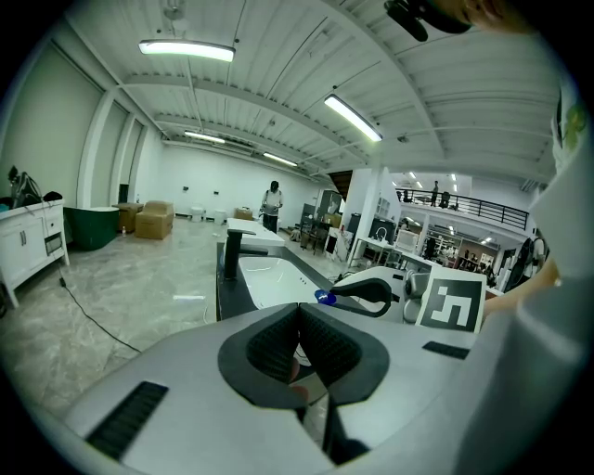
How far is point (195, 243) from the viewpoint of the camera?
2644mm

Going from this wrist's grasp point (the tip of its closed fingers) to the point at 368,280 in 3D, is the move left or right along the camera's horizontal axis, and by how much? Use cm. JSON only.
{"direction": "right", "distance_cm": 9.9}

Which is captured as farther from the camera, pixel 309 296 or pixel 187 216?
pixel 187 216

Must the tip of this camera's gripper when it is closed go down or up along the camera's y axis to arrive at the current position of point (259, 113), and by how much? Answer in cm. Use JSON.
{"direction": "up", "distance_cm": 279.9}

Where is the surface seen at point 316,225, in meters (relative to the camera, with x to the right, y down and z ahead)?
(0.558, -0.342, 4.283)

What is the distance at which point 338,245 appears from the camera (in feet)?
12.021

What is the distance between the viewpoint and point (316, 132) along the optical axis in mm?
2595

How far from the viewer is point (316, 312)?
0.092 metres

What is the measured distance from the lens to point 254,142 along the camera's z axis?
3610 mm

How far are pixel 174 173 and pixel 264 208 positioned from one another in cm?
384.1

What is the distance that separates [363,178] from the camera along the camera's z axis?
12.820 ft

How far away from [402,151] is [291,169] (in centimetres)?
383.8

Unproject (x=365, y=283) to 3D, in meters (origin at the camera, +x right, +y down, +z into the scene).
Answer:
(0.101, 0.070, 0.195)

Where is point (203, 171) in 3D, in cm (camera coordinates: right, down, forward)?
(-331.9, -233.1, 417.7)

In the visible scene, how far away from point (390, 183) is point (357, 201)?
147.8cm

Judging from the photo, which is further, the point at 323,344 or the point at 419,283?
the point at 419,283

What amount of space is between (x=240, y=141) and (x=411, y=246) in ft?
18.857

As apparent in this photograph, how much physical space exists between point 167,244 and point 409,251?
5.048 meters

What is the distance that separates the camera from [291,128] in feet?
9.726

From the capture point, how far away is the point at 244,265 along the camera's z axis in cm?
71.5

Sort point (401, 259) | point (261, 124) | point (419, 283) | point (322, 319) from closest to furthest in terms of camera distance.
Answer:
point (322, 319) → point (419, 283) → point (401, 259) → point (261, 124)

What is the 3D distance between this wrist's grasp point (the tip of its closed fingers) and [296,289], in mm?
582

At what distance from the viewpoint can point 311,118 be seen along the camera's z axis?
241.9 cm

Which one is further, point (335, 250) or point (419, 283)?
point (335, 250)

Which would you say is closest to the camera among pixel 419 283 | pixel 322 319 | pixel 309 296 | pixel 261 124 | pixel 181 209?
pixel 322 319

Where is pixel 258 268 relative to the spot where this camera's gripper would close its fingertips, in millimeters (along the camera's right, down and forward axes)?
(-226, 122, 646)

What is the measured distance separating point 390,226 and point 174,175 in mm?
6786
